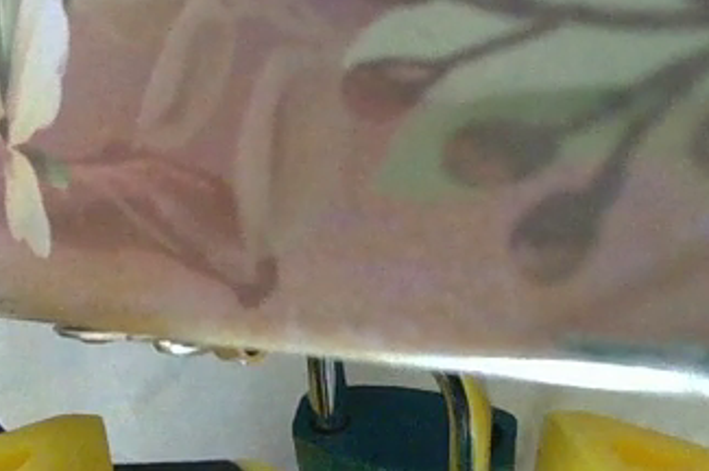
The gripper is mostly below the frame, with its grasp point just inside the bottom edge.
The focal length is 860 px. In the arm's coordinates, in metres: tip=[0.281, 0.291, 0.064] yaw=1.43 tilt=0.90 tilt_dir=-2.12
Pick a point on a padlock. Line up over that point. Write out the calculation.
Padlock: at (406, 469)
Going straight down, the gripper lands at: (357, 435)
Offset right in the picture ≈ 0.006 m
Offset up in the picture ≈ -0.001 m
Picture right, in the arm's axes = (cos(yaw), sin(yaw)) = (cos(1.43), sin(1.43)) = (0.140, 0.990)
Picture up, in the arm's axes = (-sin(yaw), cos(yaw)) = (-0.990, 0.140)
Move = offset right × picture right + offset up × picture up = 0.006 × (0.140, 0.990) + (-0.001) × (-0.990, 0.140) = (0.002, 0.006) m
New position = tip + move = (0.281, 0.291) + (0.002, 0.006) = (0.283, 0.297) m
Length of the move = √(0.002² + 0.006²) = 0.006 m
Lined up before moving (within 0.02 m)? 0.006 < 0.02, so yes
